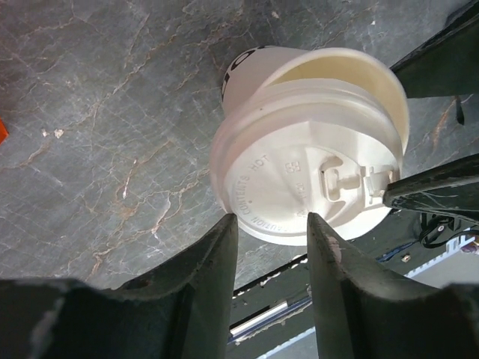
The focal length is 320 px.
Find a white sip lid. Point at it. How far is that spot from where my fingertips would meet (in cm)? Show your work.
Where the fingertips would meet: pixel (271, 221), depth ≈ 14.9 cm
White sip lid: pixel (304, 160), depth ≈ 13.3 cm
Forward = object depth - fingertip depth = 13.3 - 14.9 = -1.6 cm
Right of the fingertips ≈ 1.4 cm
Down from the fingertips ≈ -2.7 cm
Distance = √(forward² + right² + down²) = √((-1.6)² + 1.4² + (-2.7)²) = 3.4 cm
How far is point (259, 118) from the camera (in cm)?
12.5
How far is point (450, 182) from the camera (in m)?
0.114
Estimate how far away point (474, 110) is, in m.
0.314
